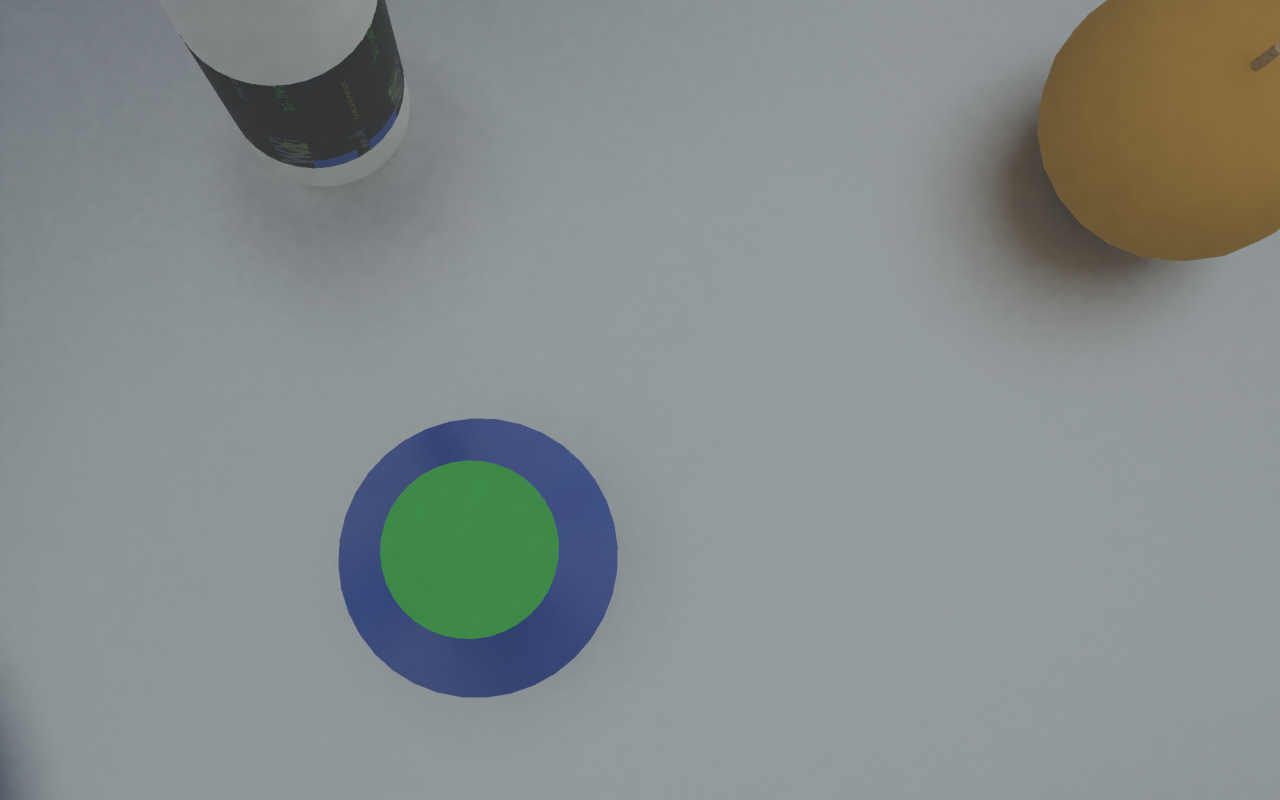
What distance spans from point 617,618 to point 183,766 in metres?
0.11

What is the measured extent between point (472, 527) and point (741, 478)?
0.13 meters

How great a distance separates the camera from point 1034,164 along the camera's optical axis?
1.179ft

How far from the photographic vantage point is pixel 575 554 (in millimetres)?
247

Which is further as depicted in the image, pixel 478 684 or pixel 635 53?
pixel 635 53

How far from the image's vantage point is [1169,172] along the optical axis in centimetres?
30.4

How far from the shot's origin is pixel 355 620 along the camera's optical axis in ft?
0.83

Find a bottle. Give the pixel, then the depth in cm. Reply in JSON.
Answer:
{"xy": [478, 558], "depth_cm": 22.5}

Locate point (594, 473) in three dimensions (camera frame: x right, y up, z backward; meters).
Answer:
(-0.012, -0.019, -0.338)

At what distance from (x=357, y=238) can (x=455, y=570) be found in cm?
14.4

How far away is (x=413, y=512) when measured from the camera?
22.6 centimetres

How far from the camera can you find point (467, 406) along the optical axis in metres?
0.34

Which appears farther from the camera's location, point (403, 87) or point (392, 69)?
point (403, 87)

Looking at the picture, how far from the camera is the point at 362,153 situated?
0.33m

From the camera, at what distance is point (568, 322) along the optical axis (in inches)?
13.53

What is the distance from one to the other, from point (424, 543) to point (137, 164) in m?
0.17

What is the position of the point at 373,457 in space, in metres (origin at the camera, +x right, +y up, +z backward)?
(-0.067, -0.014, -0.335)
